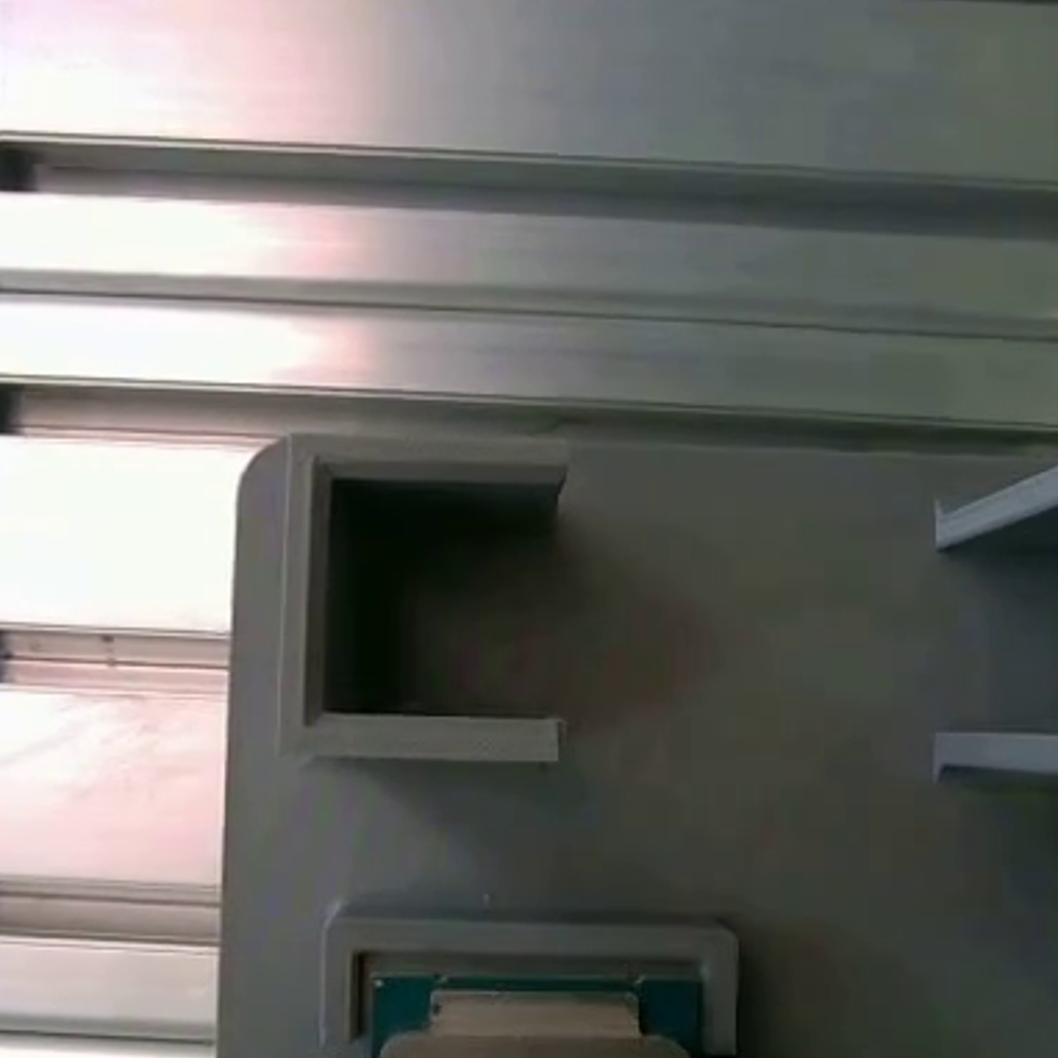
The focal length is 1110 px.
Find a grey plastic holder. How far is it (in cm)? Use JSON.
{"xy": [379, 509], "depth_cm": 15.0}
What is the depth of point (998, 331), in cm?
17.7
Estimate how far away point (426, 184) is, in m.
0.18
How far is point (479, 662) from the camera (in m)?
0.17
